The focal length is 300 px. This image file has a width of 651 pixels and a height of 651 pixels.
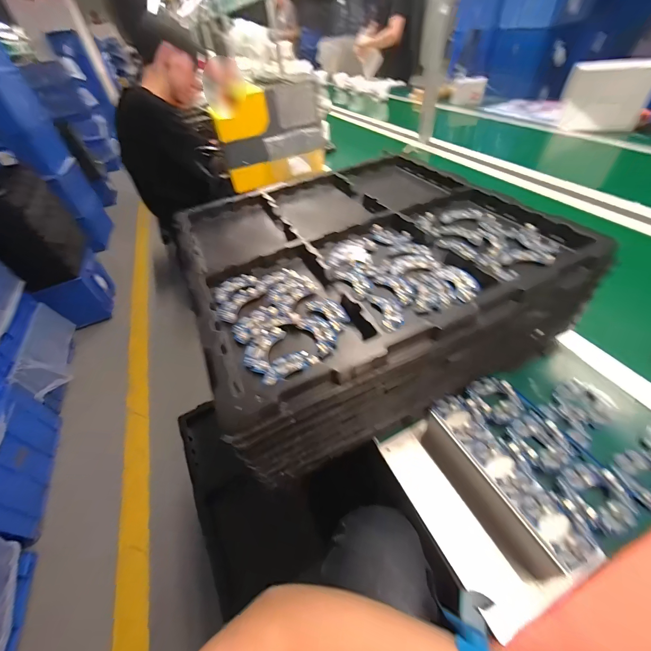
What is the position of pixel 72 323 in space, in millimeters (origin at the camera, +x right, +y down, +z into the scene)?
(-1376, -10, 1639)

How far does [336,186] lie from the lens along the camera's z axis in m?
0.659

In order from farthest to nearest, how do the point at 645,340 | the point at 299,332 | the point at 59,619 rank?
the point at 59,619 → the point at 645,340 → the point at 299,332

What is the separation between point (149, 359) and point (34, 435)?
49.5cm

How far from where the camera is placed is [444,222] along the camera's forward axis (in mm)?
507

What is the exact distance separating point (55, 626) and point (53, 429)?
858mm

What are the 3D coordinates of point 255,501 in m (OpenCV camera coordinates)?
(-0.154, 0.390, 0.667)

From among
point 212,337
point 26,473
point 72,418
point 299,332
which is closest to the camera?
point 212,337

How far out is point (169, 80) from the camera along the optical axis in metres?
1.140

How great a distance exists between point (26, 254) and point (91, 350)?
0.604 meters

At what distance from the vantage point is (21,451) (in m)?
1.041

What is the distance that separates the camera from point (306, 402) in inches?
11.96

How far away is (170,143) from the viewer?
128.3 cm

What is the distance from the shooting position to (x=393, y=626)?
26.0cm

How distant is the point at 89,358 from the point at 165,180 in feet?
3.725

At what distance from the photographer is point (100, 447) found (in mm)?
1684

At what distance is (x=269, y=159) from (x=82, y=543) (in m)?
1.972

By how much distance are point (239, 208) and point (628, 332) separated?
1148 millimetres

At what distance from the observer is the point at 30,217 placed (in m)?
1.403

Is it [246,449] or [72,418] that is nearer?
[246,449]

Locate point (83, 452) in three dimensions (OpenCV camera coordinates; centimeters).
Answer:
(-132.1, 69.3, 164.5)

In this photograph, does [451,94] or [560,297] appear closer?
[560,297]
